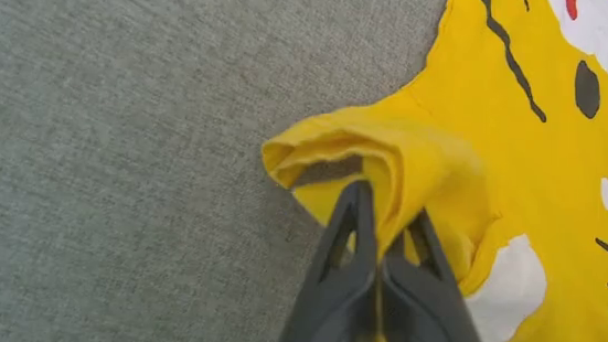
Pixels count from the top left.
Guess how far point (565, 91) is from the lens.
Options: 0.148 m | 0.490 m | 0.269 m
0.269 m
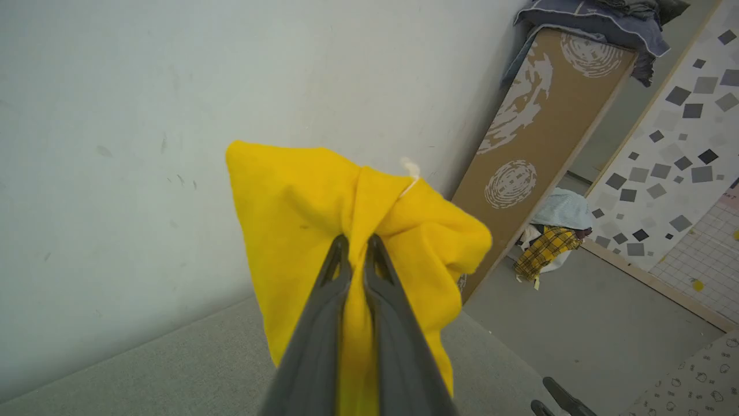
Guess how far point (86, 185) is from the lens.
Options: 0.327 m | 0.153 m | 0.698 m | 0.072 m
0.327 m
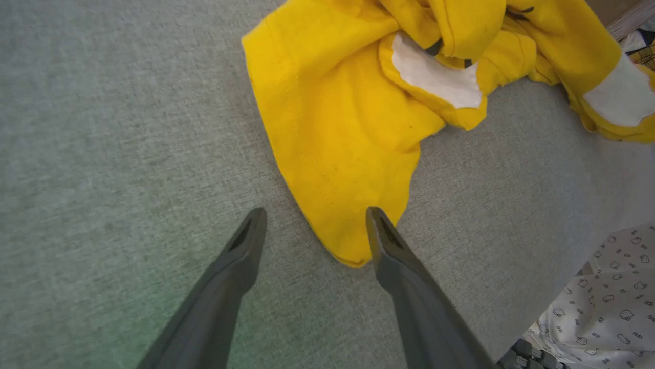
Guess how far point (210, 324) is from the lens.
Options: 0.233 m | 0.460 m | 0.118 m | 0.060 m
0.060 m
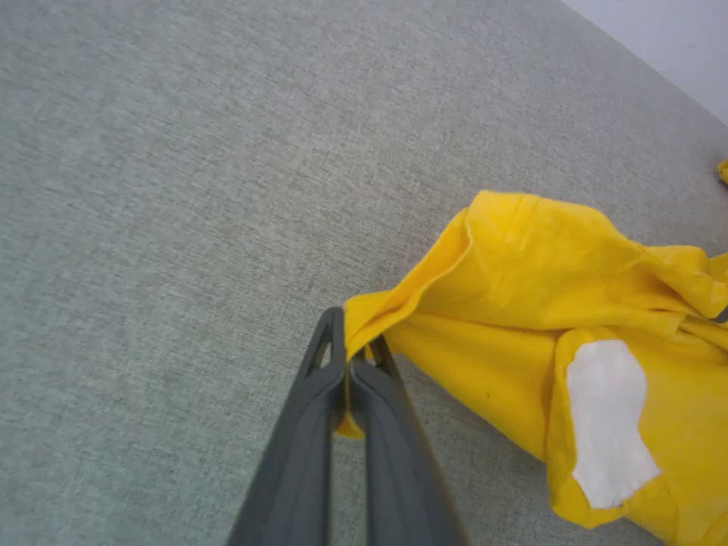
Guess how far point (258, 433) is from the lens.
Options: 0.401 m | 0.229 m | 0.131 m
0.131 m
